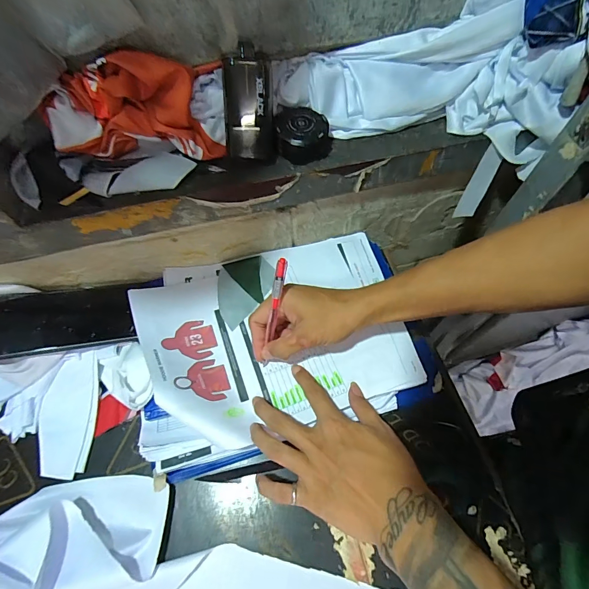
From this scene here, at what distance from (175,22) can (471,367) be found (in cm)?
117.8

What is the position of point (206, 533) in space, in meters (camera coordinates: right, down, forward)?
(-0.091, 0.245, 0.361)

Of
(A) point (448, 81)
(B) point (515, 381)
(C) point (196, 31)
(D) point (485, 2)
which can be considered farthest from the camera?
(B) point (515, 381)

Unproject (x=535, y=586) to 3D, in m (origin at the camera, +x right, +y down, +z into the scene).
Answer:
(0.231, 0.280, 0.337)

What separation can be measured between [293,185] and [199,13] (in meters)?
0.17

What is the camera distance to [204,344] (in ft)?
1.38

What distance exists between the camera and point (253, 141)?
0.36 meters

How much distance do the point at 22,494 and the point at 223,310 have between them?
29.0cm

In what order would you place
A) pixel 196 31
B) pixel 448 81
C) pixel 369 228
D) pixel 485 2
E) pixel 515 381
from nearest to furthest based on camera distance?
pixel 196 31 < pixel 485 2 < pixel 448 81 < pixel 369 228 < pixel 515 381

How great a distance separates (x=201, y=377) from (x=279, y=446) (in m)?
0.12

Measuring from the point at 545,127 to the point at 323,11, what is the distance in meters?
0.27

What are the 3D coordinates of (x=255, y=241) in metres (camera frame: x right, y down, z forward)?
(-0.052, -0.069, 0.459)

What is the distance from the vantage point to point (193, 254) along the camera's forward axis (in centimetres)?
44.8

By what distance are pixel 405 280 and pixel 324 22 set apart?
0.850 feet

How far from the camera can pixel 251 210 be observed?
0.40 m

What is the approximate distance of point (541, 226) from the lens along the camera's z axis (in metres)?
0.31

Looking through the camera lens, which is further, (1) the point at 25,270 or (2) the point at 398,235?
(2) the point at 398,235

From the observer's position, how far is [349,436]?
0.32m

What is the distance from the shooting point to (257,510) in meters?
0.37

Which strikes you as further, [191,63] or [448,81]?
[448,81]

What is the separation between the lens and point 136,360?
1.305 feet

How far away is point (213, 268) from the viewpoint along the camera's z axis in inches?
18.63

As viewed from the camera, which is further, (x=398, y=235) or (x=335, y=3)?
(x=398, y=235)
